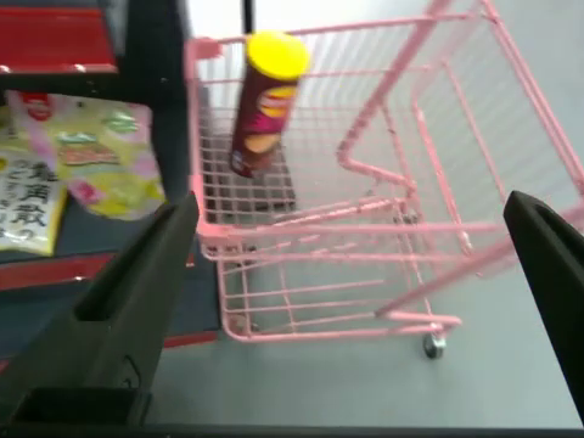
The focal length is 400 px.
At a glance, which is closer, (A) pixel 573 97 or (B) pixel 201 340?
(B) pixel 201 340

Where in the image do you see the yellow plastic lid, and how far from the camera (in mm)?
(278, 55), 437 mm

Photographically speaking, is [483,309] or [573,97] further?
[573,97]

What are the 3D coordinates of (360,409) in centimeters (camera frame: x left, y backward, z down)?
(-17.9, -102.9, 49.5)

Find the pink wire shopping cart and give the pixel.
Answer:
(333,225)

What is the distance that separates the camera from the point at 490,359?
1.106 metres

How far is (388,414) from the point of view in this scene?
1027mm

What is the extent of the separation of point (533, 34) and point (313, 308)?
1.713 m

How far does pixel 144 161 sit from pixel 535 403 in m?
1.167

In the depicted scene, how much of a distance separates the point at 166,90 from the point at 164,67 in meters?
0.051

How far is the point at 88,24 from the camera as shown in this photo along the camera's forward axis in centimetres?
27.9

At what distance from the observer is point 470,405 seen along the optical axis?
104.9cm

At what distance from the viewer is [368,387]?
105.2 centimetres

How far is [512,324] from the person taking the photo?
1156 millimetres

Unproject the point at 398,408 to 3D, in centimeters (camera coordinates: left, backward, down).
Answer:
(-28.0, -103.5, 49.8)

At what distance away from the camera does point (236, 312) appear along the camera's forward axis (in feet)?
3.324

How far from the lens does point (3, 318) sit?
961mm

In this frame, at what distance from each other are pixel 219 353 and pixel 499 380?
773mm

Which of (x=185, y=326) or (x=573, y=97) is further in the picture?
(x=573, y=97)
